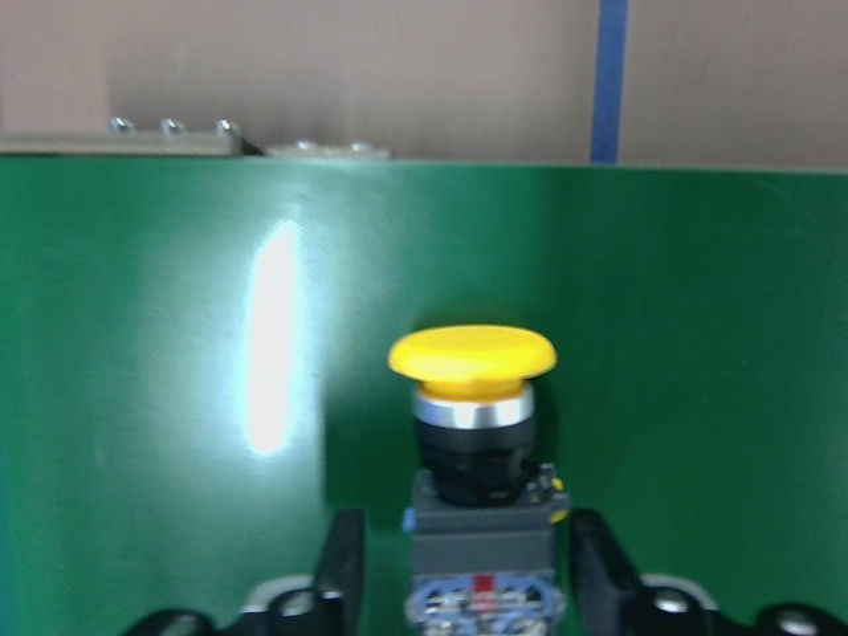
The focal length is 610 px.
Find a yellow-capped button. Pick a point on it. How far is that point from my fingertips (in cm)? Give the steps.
Where the fingertips would meet: at (475, 540), depth ≈ 16.0 cm
Yellow-capped button: at (472, 363), depth ≈ 14.7 cm
Forward = object depth - fingertip depth = 14.7 - 16.0 = -1.3 cm
Right of the fingertips ≈ -0.2 cm
Down from the fingertips ≈ -4.7 cm
Distance = sqrt(forward^2 + right^2 + down^2) = sqrt((-1.3)^2 + (-0.2)^2 + (-4.7)^2) = 4.9 cm
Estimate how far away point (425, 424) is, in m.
0.15
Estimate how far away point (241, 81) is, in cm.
22.6
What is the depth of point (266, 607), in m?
0.12
